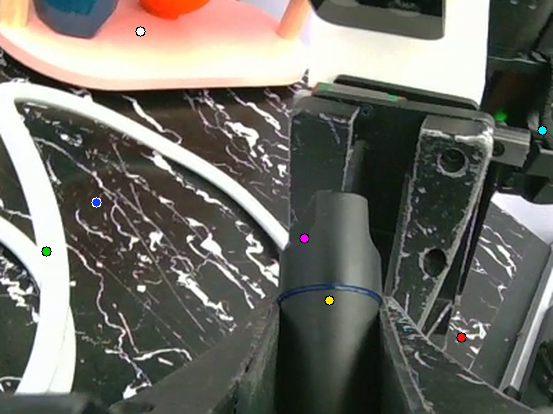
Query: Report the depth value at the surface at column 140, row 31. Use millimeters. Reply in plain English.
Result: 633 mm.
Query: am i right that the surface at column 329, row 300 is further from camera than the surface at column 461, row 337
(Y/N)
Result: N
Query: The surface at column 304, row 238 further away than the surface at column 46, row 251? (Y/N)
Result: N
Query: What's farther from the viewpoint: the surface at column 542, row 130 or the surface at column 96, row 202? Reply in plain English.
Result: The surface at column 96, row 202 is more distant.
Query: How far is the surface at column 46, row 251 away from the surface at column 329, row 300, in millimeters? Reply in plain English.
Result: ~221 mm
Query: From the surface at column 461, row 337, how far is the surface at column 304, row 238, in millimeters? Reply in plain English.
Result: About 461 mm apart.
